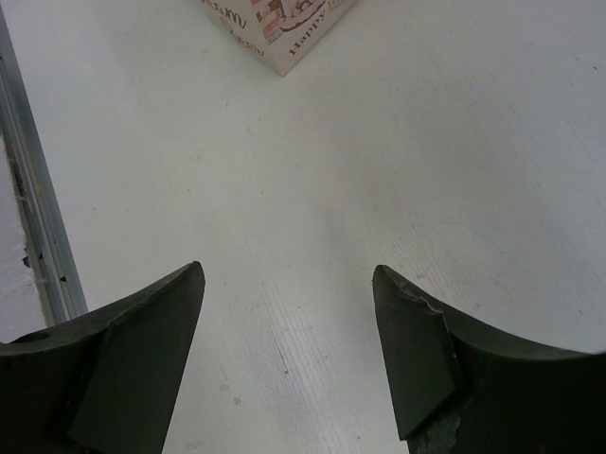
**Question:** Compute the depth of the spot at (x=6, y=247) in camera coordinates.
[A] 208 millimeters
[B] 372 millimeters
[C] 116 millimeters
[D] 667 millimeters
**Answer:** [B]

**Question:** Can you tell how far the spot at (x=139, y=75) is from the camera?
[A] 383 millimeters
[B] 605 millimeters
**Answer:** [A]

**Question:** Say the depth of the spot at (x=273, y=438).
[A] 292 millimeters
[B] 160 millimeters
**Answer:** [A]

